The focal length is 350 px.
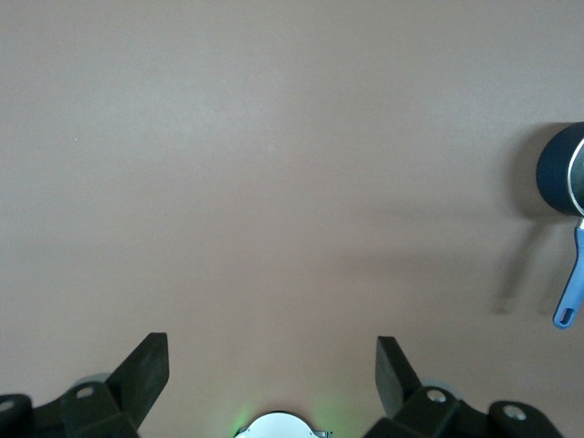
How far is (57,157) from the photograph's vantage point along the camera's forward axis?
24.95 inches

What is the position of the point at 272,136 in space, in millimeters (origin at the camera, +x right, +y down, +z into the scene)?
(-39, -151, 616)

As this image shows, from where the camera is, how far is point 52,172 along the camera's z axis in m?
0.64

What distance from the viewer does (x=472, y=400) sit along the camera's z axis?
697 millimetres

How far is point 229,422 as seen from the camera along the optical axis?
724 millimetres

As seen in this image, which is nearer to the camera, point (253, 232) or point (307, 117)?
point (307, 117)

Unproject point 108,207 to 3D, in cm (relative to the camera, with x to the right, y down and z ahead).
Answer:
(-34.4, -2.8, 64.8)

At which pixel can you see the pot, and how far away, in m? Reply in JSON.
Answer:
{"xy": [558, 170], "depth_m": 0.551}

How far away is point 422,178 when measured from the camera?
0.62m

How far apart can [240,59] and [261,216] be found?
0.887 ft

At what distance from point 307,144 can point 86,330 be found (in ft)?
1.86

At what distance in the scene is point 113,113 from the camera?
61.7cm

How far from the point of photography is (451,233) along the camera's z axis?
63.7 cm

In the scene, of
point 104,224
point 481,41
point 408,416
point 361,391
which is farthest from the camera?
point 361,391

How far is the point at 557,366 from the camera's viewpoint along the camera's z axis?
0.68m

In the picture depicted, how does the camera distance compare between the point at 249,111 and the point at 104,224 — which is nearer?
the point at 249,111

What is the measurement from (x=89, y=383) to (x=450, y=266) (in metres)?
0.65

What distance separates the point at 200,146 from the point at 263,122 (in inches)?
4.68
